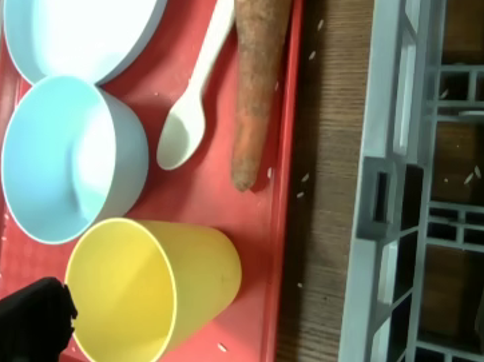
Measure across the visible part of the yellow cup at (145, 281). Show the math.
True size: about 7.3 cm
Opposite edges: (101, 223), (187, 337)
Apparent size = sqrt((187 - 101)^2 + (337 - 223)^2) = 143 px
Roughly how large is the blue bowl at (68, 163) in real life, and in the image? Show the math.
True size: about 11.4 cm
Opposite edges: (34, 237), (106, 94)
Apparent size = sqrt((106 - 34)^2 + (237 - 94)^2) = 160 px
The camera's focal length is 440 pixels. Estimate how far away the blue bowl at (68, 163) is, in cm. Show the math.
Distance from the camera = focal length * true size / apparent size = 440 * 11.4 / 160 = 31.4 cm
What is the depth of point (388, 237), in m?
0.165
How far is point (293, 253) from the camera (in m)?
0.270
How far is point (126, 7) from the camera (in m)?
0.345
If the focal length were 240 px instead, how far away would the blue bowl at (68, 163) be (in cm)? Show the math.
Distance from the camera = focal length * true size / apparent size = 240 * 11.4 / 160 = 17.1 cm
